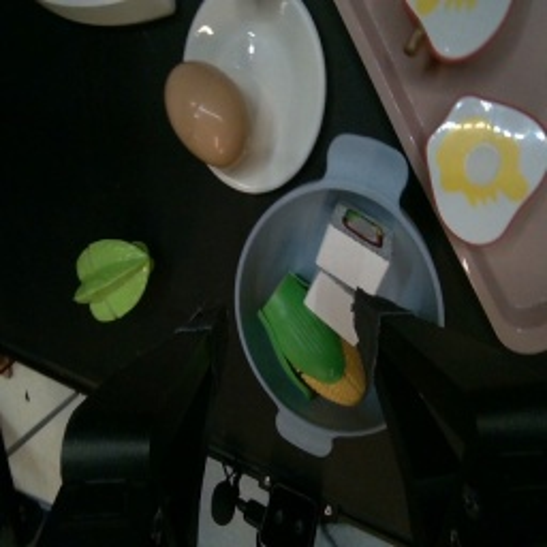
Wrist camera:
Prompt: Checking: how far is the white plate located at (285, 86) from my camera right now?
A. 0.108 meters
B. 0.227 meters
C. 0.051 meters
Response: B. 0.227 meters

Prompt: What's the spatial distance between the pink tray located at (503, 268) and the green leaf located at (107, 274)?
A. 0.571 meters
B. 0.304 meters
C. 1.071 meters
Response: B. 0.304 meters

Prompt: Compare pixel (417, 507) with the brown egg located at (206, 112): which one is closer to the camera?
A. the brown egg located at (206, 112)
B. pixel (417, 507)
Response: B. pixel (417, 507)

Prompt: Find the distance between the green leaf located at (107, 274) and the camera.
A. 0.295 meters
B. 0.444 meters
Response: A. 0.295 meters

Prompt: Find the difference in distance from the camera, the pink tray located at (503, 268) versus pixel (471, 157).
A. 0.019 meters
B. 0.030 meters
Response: B. 0.030 meters

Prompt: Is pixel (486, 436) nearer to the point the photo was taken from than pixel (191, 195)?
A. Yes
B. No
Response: A. Yes

